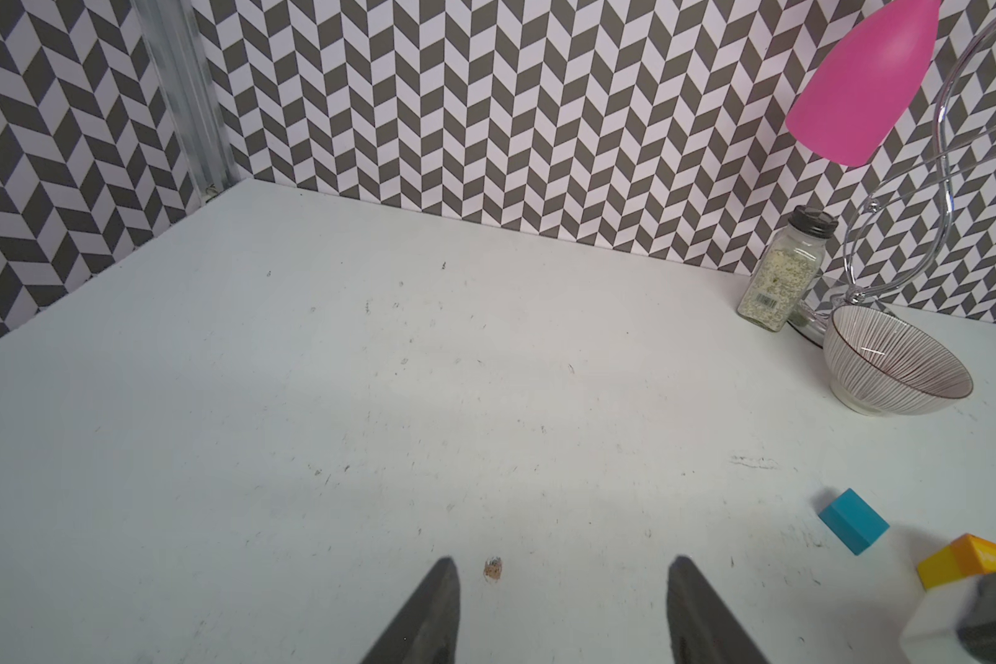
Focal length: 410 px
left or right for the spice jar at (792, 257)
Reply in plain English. From the hand's current position, the spice jar at (792, 257) is to the right.
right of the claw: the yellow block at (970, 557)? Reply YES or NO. YES
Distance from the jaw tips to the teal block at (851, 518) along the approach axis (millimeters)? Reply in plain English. Ignoring sideways offset, the teal block at (851, 518) is ahead of the fingertips along the gripper's pointing direction by 137 mm.
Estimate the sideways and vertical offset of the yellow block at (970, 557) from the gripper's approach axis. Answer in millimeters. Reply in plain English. The in-plane displacement from the gripper axis to the yellow block at (970, 557) amounts to 247 mm to the right and 129 mm down.
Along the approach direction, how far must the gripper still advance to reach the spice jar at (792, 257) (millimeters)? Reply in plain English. The fingertips would draw even with the spice jar at (792, 257) after a forward move of 338 mm.
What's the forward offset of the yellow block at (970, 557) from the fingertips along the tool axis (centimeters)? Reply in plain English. The axial distance from the jaws to the yellow block at (970, 557) is 10.2 cm.
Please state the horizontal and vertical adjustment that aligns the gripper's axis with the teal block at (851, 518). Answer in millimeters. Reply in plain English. To line the gripper up with the teal block at (851, 518) in its own frame, it should move 198 mm to the right and 135 mm down.
